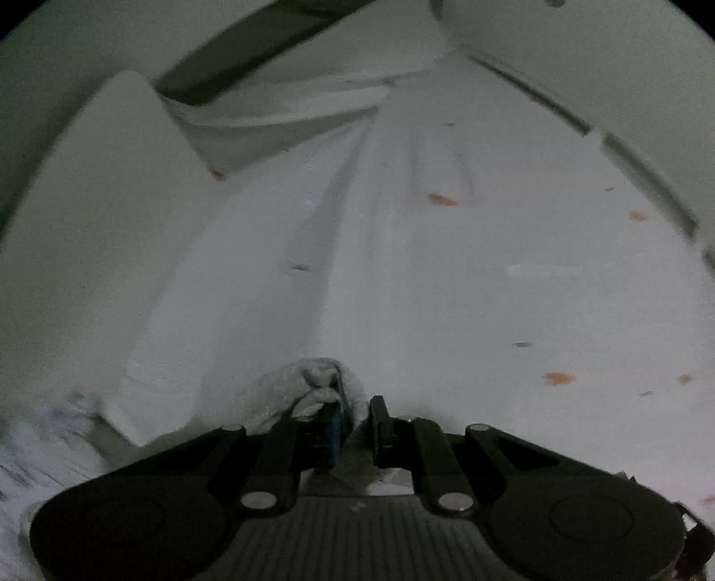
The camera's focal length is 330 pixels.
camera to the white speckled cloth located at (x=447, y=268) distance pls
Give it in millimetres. Estimated at 699 mm.
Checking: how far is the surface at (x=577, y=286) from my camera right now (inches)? The camera is 26.5 in from the surface at (x=577, y=286).
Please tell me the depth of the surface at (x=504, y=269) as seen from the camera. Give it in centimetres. Maybe 69.6 cm.
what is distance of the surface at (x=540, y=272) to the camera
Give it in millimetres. Depth: 689 mm.
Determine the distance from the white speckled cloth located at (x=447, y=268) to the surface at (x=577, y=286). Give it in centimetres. Best guess: 32.6 cm.
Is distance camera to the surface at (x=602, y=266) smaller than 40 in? Yes
